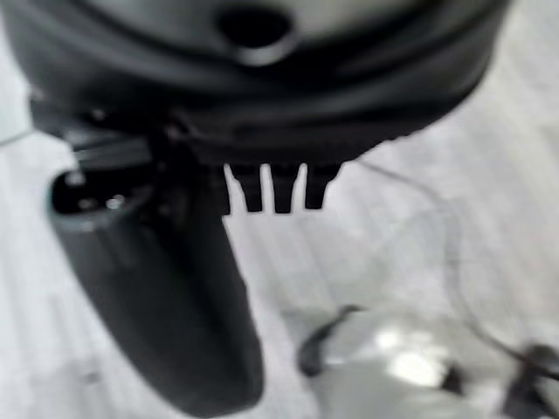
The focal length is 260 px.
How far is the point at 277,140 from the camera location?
0.225 ft

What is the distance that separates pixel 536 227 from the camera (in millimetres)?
587

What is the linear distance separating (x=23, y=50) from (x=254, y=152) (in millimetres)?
50

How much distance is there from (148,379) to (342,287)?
57.7 centimetres

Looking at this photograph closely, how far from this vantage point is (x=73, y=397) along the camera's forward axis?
2.303 feet

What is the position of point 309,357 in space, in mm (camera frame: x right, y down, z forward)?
(70, 313, 592)

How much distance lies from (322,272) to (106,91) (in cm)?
62.2

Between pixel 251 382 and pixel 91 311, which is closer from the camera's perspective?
pixel 251 382

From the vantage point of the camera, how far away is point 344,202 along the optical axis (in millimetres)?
649

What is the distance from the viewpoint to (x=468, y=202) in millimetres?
613

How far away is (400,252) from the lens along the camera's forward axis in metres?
0.62

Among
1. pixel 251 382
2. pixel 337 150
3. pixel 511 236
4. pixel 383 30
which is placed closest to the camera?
pixel 383 30

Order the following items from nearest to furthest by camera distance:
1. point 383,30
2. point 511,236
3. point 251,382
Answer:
point 383,30 → point 251,382 → point 511,236

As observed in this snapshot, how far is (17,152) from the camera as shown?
802 millimetres

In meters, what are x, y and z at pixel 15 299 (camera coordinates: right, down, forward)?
(-0.764, 0.237, 0.755)

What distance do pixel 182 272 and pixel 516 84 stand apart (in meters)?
0.89

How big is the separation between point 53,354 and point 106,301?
0.95 meters

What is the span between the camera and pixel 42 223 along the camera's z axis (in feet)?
2.51

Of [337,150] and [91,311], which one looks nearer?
[337,150]

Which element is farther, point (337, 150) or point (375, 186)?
point (375, 186)

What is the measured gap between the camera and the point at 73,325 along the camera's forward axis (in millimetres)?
719

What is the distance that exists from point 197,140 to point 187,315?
49mm

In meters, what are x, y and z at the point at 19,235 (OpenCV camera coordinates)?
(-0.765, 0.050, 0.772)
